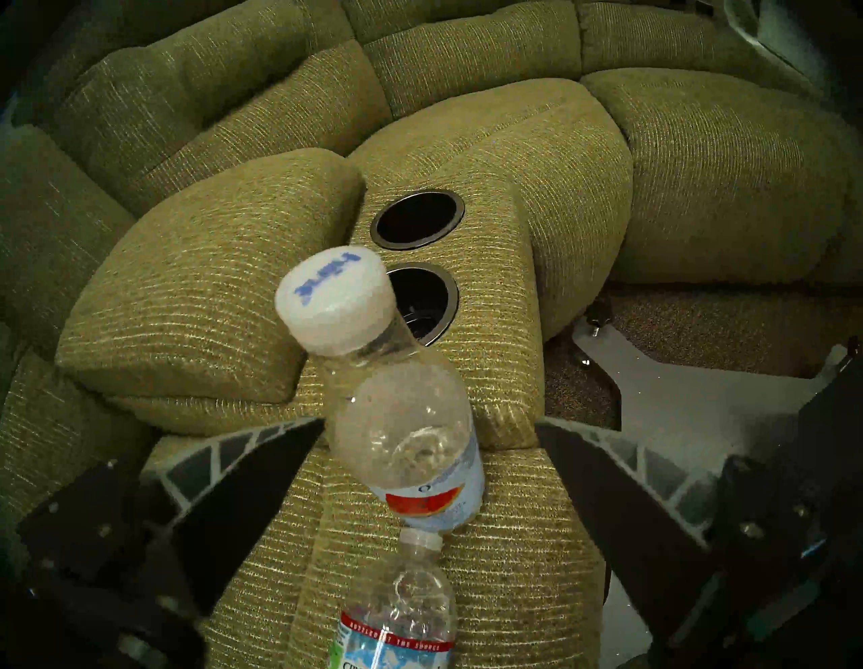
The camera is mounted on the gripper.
1. If the robot collected items in top-down order as shown in the photo, which of the white cap at pixel (337, 298) or the Crystal Geyser bottle at pixel (396, 621) would be collected earlier?
(A) the white cap (B) the Crystal Geyser bottle
(A) the white cap
2. In a depth map from this camera where larger values mean farther, would the Crystal Geyser bottle at pixel (396, 621) have a smaller value than the white cap at pixel (337, 298)?
(A) yes (B) no
(B) no
